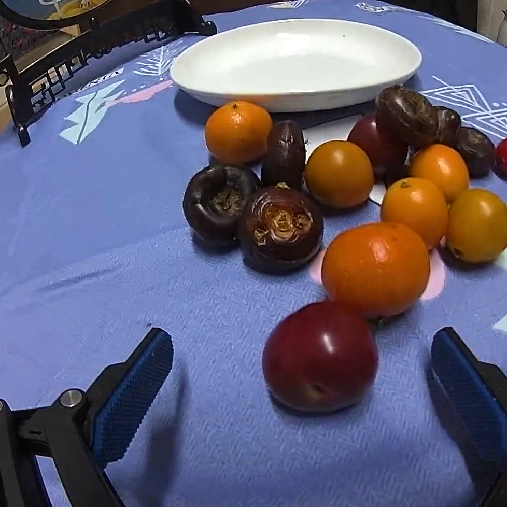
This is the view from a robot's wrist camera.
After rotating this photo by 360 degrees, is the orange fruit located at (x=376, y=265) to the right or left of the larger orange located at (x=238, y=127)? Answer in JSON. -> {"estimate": "right"}
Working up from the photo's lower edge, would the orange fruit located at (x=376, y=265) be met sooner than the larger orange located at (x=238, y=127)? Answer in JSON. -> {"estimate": "yes"}
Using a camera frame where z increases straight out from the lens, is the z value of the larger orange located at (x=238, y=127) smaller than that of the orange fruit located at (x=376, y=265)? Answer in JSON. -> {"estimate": "no"}
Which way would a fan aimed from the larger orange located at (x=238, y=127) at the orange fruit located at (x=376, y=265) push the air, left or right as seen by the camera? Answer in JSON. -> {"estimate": "right"}
